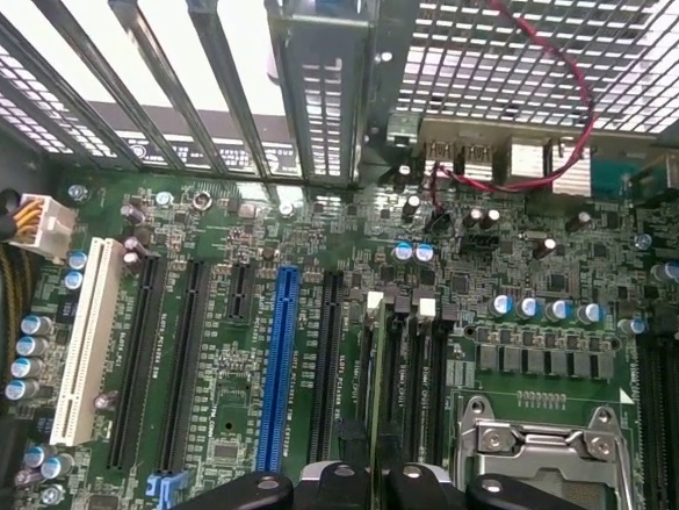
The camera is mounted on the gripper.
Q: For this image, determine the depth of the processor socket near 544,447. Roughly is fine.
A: The depth is 19 cm.
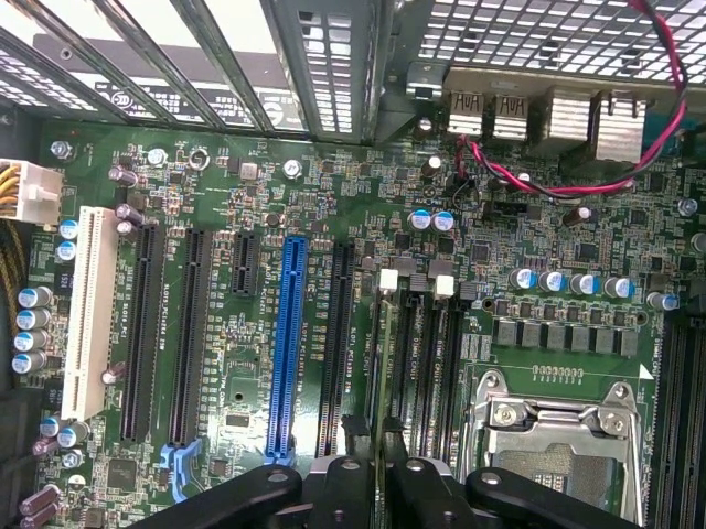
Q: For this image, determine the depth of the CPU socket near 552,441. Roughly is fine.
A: The depth is 18 cm.
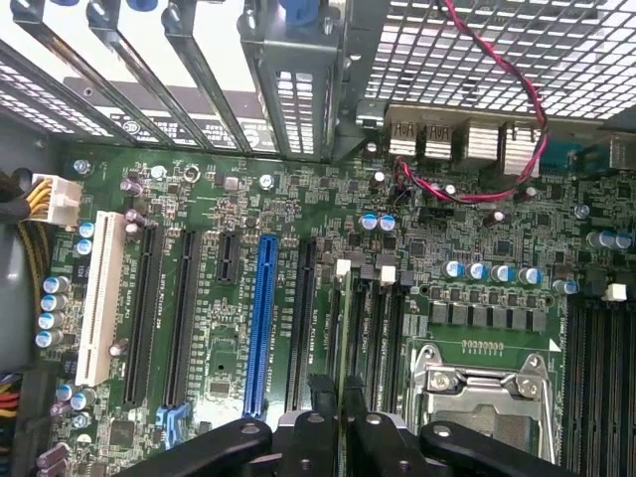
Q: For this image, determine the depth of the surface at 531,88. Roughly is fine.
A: The depth is 11 cm.
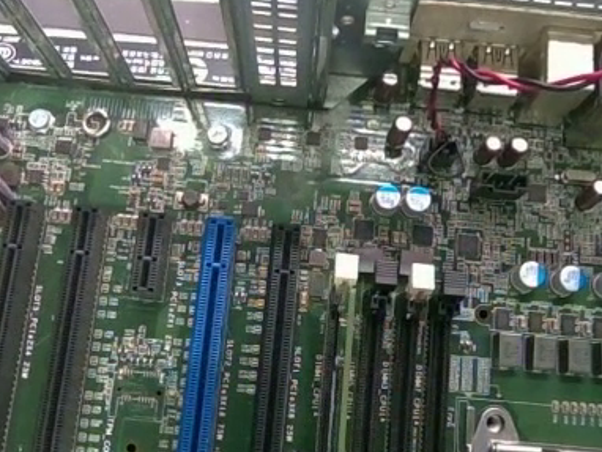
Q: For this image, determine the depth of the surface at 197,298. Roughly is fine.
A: The depth is 19 cm.
